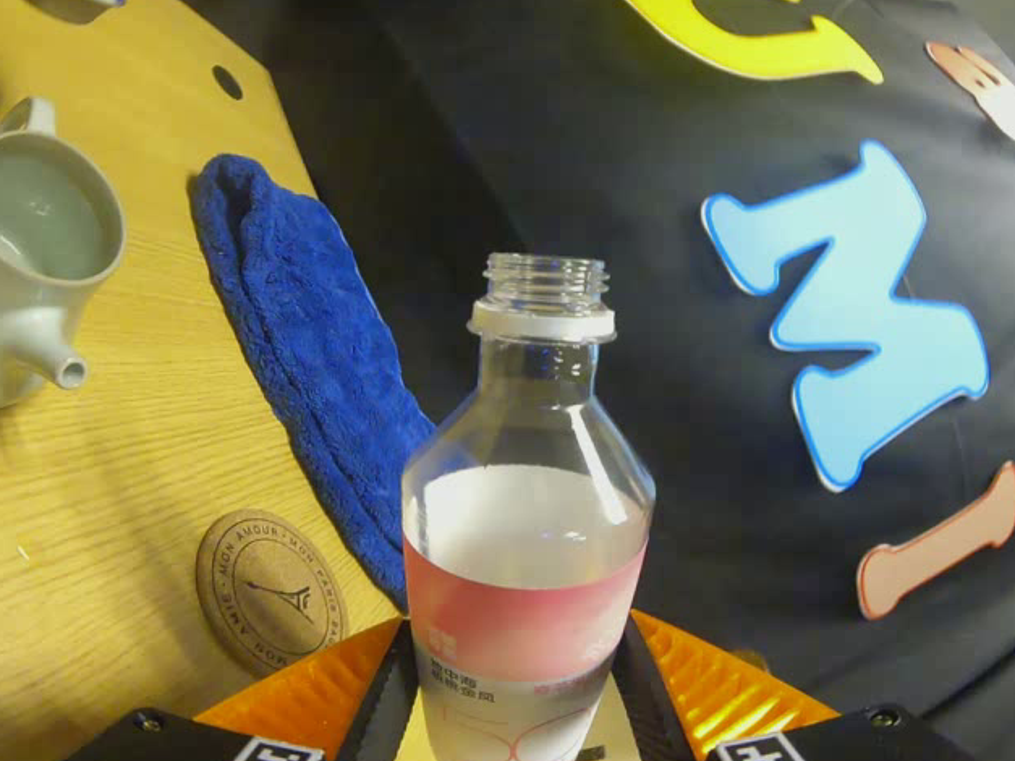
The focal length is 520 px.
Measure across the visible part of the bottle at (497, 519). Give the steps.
Real size ≈ 5.2 cm
Edges: (403, 519), (648, 519)
Size in pixels = 648 − 403 = 245 px
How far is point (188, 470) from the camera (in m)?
0.180
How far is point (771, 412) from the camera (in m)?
0.487
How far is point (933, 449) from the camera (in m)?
0.469
